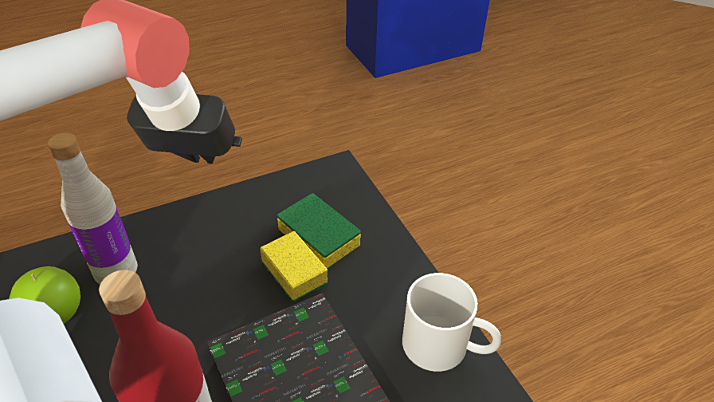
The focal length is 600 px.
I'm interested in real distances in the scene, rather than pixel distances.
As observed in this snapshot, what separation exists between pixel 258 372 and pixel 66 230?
124.1cm

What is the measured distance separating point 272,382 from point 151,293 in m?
0.228

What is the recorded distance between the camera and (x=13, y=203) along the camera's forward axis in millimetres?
1808

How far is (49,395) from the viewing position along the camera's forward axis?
29.1 centimetres

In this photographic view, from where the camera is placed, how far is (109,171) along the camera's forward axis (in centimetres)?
191.8

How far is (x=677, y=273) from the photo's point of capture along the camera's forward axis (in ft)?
5.422

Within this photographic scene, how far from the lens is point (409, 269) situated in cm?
86.0

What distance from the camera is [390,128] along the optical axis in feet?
6.886

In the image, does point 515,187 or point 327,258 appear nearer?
point 327,258

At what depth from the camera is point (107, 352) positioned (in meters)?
0.758

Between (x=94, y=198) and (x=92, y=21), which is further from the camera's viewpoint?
(x=94, y=198)

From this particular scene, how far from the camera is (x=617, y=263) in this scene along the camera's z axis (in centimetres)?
167.4

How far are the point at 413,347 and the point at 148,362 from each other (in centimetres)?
34.0

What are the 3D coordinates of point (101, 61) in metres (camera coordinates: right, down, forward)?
(-0.222, -0.121, 0.524)

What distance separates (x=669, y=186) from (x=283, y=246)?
1.526m

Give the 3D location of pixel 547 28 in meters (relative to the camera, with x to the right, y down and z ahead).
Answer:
(0.824, -0.748, 2.620)

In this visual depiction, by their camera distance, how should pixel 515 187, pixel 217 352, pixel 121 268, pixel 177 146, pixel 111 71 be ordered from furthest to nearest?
pixel 515 187 → pixel 121 268 → pixel 217 352 → pixel 177 146 → pixel 111 71
